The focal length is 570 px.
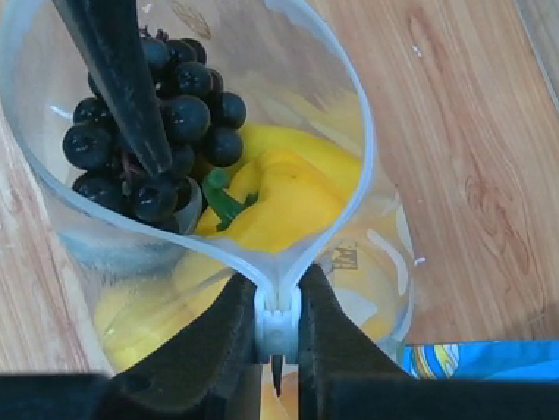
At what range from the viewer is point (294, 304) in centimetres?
11.8

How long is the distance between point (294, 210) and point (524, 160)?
0.928 ft

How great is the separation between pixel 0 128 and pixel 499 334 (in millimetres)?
370

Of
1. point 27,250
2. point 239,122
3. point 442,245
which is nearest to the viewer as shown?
point 239,122

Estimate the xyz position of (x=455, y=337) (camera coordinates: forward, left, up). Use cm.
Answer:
(40.1, -12.5, -9.0)

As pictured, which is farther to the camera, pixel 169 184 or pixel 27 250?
pixel 27 250

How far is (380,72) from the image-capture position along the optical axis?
40.6cm

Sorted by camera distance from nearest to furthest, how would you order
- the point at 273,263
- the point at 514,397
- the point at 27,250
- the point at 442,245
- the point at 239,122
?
1. the point at 514,397
2. the point at 273,263
3. the point at 239,122
4. the point at 27,250
5. the point at 442,245

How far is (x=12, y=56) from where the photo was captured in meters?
0.190

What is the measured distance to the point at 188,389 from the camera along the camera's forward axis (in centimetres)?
7.2

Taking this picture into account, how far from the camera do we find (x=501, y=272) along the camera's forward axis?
0.407 m

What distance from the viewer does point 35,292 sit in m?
0.375

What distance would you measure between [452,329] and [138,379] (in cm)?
36.0

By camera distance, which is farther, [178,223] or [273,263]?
[178,223]

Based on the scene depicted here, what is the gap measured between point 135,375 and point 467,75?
0.388m

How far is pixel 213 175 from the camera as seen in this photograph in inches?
8.49

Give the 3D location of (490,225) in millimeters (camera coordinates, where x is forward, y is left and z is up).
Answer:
(408, -154, -11)

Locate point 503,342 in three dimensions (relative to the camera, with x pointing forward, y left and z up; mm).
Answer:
(401, -161, -95)

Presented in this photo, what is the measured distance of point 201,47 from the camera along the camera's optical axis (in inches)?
8.75

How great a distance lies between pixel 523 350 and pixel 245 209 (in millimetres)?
288

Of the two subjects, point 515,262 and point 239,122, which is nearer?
point 239,122

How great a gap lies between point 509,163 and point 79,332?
32.2 centimetres

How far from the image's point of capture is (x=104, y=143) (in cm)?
21.4
